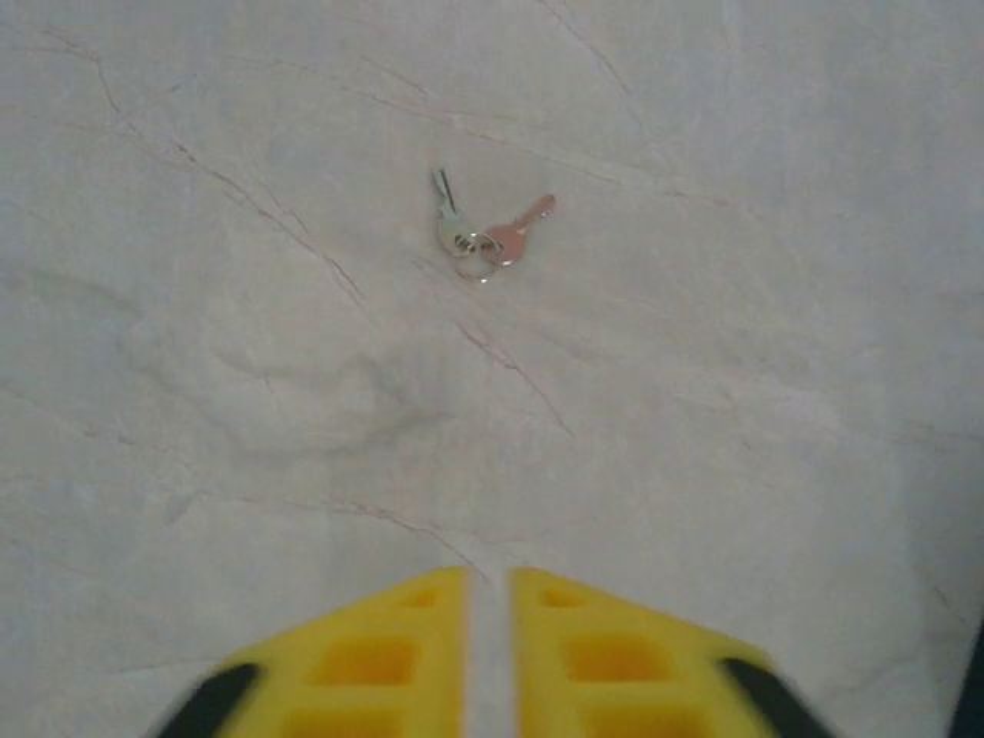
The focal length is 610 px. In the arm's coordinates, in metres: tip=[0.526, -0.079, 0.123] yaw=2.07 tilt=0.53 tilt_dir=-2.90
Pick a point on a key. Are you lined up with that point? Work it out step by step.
Key: at (443, 203)
Spot straight below the gripper: (439, 499)
Error right in the picture: about 0.001 m
Error up in the picture: about 0.094 m
Picture right, in the arm's axes = (cos(yaw), sin(yaw)) = (cos(2.07), sin(2.07)) = (-0.479, 0.878)
Picture up, in the arm's axes = (-sin(yaw), cos(yaw)) = (-0.878, -0.479)
Move = error right * picture right + error up * picture up = 0.001 * (-0.479, 0.878) + 0.094 * (-0.878, -0.479) = (-0.083, -0.044) m
New position = tip + move = (0.526, -0.079) + (-0.083, -0.044) = (0.443, -0.123) m
Distance to move = sqrt((-0.083)^2 + (-0.044)^2) = 0.094 m
Lined up (within 0.02 m)? 0.094 >= 0.02, so no
